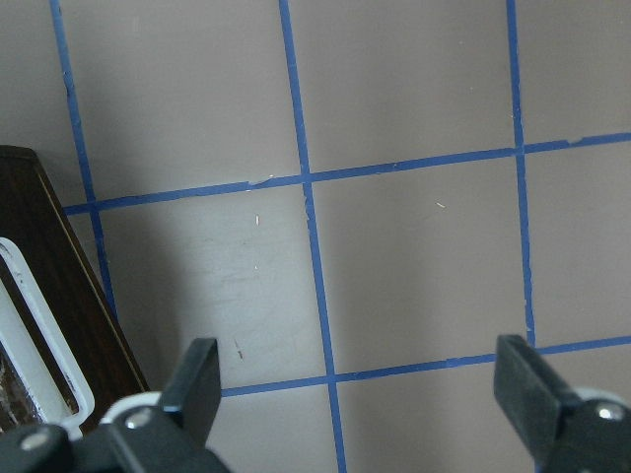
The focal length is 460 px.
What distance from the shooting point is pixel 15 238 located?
0.415 meters

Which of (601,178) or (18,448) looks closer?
(18,448)

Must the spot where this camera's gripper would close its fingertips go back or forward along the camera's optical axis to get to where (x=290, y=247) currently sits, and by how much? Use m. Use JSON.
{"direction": "forward", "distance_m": 0.357}

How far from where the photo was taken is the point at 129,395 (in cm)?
48.7

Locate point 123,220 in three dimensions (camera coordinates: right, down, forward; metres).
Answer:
(-0.220, -0.016, 0.508)

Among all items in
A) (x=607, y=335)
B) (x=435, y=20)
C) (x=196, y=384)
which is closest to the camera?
(x=196, y=384)

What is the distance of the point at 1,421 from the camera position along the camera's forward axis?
0.324 meters

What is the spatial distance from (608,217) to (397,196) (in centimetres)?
24.0

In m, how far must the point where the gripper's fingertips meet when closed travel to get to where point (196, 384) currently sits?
0.060

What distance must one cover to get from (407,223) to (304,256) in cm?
12.2

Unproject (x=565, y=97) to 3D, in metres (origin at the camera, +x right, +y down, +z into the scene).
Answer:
(0.262, -0.149, 0.498)

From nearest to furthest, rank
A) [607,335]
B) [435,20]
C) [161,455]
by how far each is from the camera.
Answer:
[161,455]
[435,20]
[607,335]

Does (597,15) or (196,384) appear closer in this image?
(196,384)

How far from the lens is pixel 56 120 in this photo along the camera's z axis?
492mm

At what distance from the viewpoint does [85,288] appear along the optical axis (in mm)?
486

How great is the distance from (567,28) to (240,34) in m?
0.347

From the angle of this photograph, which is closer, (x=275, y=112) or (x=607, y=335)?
(x=275, y=112)

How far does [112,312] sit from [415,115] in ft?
1.314

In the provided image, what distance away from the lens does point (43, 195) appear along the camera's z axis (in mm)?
480

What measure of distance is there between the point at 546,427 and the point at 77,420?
1.235 ft

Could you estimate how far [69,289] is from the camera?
0.460 metres

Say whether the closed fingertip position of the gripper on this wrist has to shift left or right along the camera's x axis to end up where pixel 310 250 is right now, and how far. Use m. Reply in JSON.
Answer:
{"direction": "left", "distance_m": 0.026}

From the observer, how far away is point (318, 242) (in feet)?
1.694

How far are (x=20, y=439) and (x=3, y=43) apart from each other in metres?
0.533

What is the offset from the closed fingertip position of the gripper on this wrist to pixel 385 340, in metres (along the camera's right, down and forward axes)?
(0.060, 0.084, 0.375)

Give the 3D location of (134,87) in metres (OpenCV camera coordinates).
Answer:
(-0.200, -0.157, 0.489)

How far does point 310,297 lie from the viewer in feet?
1.722
